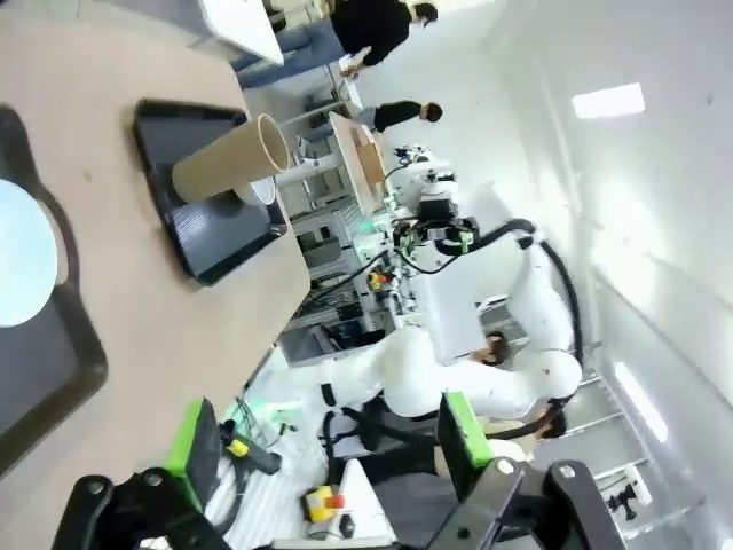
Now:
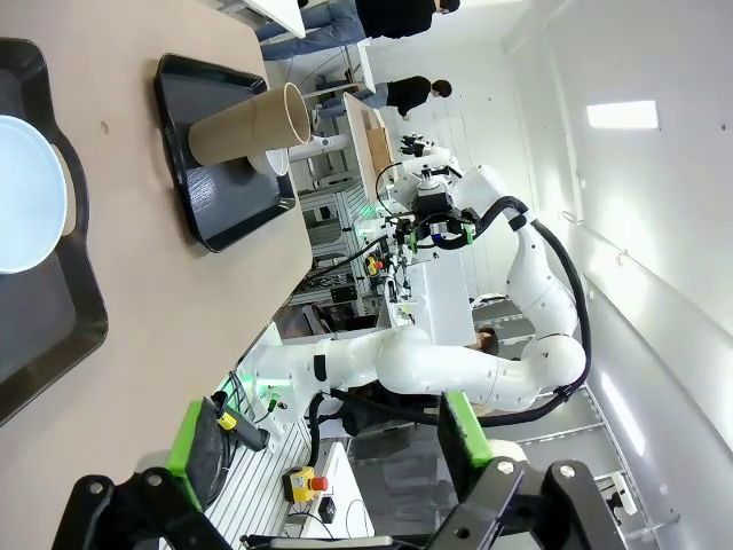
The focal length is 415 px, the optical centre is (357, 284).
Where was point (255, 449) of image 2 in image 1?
[269, 473]
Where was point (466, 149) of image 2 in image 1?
[459, 154]
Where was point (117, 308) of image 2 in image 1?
[117, 350]
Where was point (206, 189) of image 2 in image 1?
[195, 225]
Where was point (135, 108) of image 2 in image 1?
[117, 154]
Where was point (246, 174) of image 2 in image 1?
[235, 206]
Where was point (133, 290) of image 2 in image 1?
[130, 331]
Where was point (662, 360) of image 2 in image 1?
[674, 344]
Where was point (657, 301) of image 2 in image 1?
[663, 286]
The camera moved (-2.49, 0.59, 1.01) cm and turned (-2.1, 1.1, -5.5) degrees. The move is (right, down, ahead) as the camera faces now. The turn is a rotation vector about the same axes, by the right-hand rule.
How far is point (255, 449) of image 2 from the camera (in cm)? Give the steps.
In image 1: (269, 473)
Lens distortion: too large to triangulate
Depth by eye ≈ 79.2 cm
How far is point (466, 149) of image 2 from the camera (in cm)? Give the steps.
In image 1: (459, 154)
Lens distortion: too large to triangulate
Depth by eye ≈ 491.1 cm
